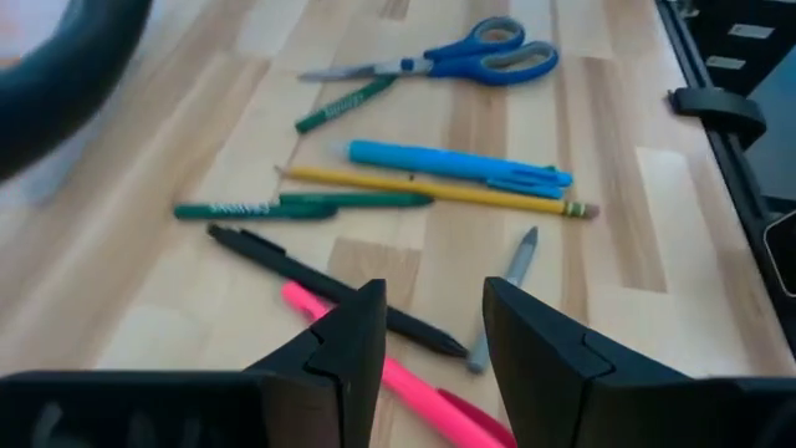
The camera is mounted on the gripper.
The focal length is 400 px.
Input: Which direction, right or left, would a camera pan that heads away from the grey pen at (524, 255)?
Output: Left
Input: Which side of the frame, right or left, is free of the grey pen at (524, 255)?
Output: Left
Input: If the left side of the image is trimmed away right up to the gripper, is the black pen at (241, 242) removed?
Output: Yes
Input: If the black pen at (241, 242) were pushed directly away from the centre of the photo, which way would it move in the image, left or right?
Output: Left
